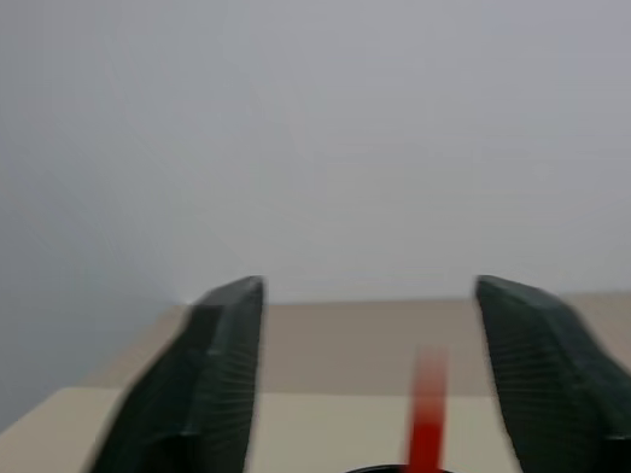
Query: Compute the depth of the spot at pixel (543, 299) in camera coordinates. Report lengths in mm. Leave out the unit.
Result: 78
Query: What is the distance between the camera and the spot at pixel (500, 360)? Report lengths in mm. Leave out the unit.
Result: 88
Query: How far would I have to move to get from the spot at pixel (214, 308) to the spot at pixel (239, 469) in a straight line? Report lengths in mm. Leave out the unit.
Result: 26
Query: Camera-to-spot at pixel (197, 323) range? Report lengths in mm. Leave out the unit.
Result: 74
